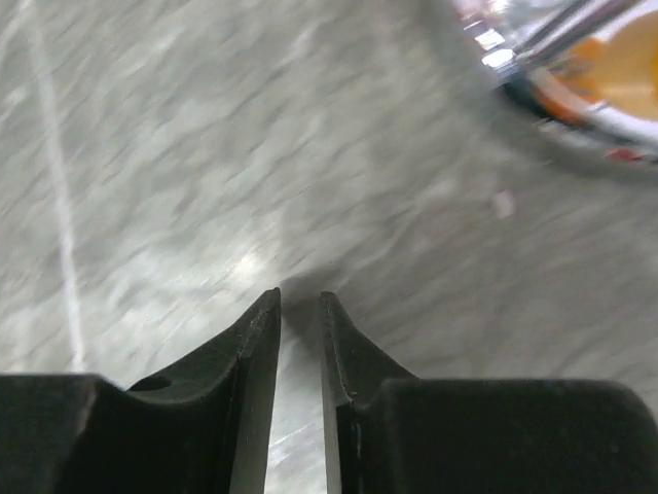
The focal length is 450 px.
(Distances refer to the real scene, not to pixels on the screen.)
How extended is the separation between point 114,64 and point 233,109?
0.046 metres

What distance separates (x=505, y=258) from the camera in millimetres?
146

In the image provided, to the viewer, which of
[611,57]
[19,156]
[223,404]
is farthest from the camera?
[19,156]

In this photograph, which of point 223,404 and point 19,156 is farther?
point 19,156

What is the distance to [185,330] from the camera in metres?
0.159

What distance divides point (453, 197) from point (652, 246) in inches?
2.48

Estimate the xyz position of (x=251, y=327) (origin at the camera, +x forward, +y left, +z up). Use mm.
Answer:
(108, 19, -20)

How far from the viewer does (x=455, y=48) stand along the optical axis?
0.464 ft

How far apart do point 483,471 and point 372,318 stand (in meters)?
0.123

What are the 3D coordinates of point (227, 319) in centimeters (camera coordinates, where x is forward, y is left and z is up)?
(15.7, 3.6, -2.6)

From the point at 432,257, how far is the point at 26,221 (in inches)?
5.84

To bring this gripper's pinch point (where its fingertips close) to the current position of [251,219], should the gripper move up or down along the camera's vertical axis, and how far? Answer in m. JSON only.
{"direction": "up", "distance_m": 0.027}

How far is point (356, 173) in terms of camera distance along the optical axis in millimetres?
148

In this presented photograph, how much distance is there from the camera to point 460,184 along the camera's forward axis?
145 mm

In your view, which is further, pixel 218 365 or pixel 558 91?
pixel 558 91

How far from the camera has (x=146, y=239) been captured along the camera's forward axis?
0.158 m

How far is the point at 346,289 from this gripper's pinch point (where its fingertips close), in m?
0.017

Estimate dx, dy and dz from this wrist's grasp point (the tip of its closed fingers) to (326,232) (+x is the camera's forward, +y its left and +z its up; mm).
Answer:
(2, -9, 23)

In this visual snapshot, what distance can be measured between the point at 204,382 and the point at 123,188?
0.107 metres

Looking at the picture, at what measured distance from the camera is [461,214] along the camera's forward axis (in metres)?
0.146

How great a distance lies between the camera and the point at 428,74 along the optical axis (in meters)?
0.143

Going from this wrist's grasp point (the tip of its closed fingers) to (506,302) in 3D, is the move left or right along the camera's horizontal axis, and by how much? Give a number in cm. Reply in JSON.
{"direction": "right", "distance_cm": 6.8}

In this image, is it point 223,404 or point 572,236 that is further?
point 572,236

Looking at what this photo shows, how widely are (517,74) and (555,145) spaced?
0.083 ft

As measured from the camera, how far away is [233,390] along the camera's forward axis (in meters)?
0.074

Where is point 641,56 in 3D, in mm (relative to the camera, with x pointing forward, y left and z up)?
(135, -94, 57)

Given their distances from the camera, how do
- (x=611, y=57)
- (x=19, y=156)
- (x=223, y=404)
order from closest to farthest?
(x=223, y=404), (x=611, y=57), (x=19, y=156)
